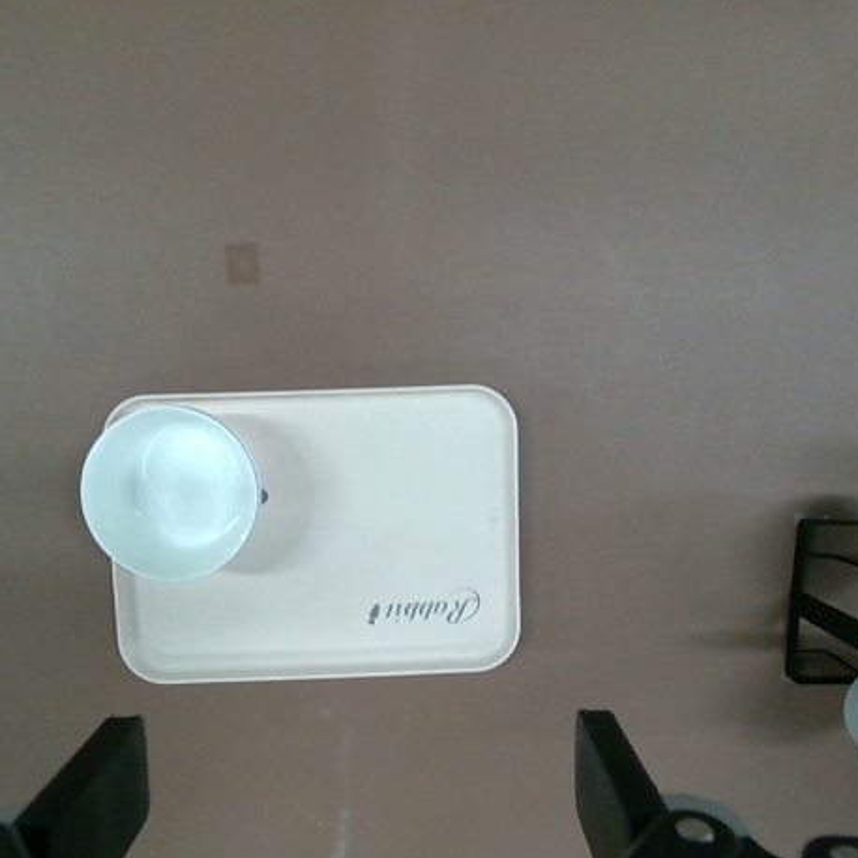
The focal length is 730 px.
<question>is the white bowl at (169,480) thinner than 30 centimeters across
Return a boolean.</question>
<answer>true</answer>
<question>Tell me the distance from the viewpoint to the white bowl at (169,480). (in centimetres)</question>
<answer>53.0 centimeters</answer>
